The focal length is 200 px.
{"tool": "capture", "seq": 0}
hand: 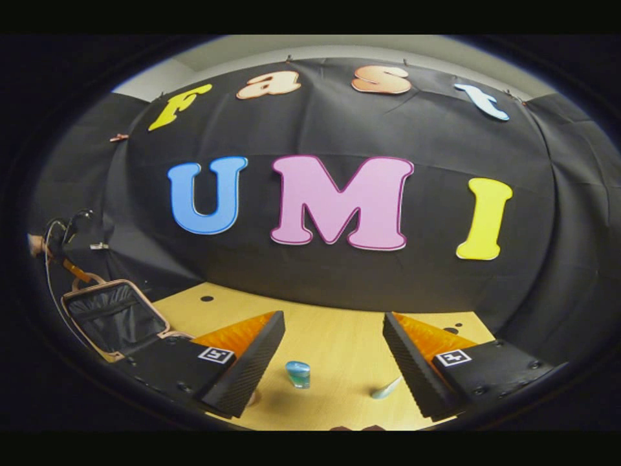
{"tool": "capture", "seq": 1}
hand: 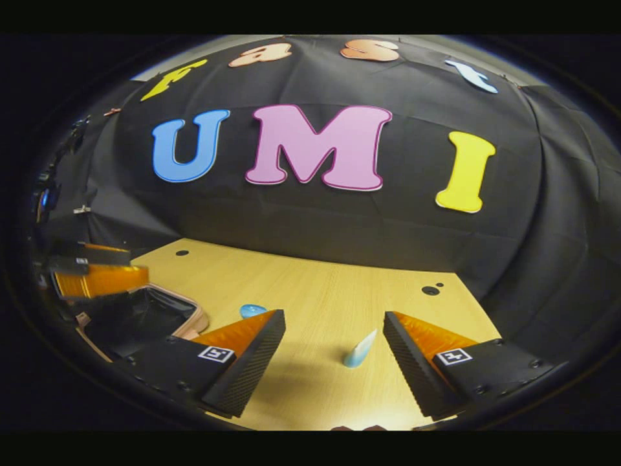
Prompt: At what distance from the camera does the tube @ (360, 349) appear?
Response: 23.3 cm

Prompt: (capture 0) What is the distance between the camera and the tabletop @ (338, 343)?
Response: 44.3 cm

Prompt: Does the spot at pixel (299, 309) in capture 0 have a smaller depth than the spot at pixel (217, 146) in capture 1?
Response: nope

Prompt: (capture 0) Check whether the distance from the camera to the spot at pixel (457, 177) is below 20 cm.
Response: nope

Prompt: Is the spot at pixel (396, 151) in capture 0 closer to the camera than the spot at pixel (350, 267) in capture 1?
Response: yep

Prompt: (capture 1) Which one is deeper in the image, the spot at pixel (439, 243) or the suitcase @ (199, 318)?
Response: the spot at pixel (439, 243)

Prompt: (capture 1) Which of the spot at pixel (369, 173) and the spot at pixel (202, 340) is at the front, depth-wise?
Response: the spot at pixel (202, 340)

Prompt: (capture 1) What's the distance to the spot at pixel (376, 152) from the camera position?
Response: 44.2 cm

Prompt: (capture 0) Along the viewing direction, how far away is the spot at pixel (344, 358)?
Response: 37.8 cm

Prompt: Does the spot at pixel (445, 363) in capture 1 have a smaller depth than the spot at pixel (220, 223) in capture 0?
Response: yep

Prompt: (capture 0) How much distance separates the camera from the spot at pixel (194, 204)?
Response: 60.1 cm

